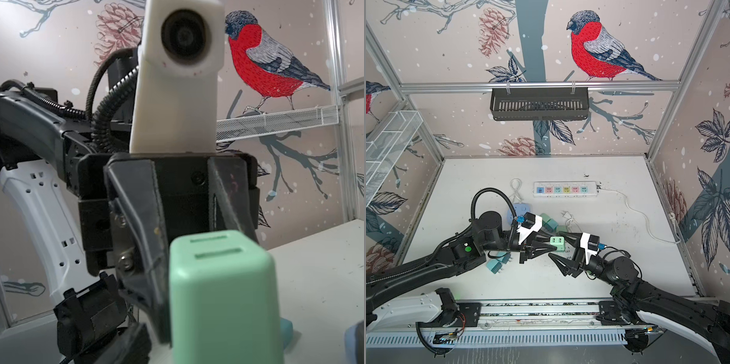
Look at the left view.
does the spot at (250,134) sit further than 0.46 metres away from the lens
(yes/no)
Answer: yes
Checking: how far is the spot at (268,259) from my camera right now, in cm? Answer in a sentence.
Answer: In camera coordinates, the spot at (268,259) has a depth of 5.9 centimetres.
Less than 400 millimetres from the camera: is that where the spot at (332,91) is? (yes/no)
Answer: no
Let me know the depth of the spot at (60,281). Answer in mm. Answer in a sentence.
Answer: The distance between the lens and the spot at (60,281) is 414 millimetres.
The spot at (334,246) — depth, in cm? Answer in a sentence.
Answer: The camera sees the spot at (334,246) at a depth of 64.7 centimetres.
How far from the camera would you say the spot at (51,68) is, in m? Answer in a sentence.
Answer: Along the camera's viewing axis, the spot at (51,68) is 0.709 metres out.
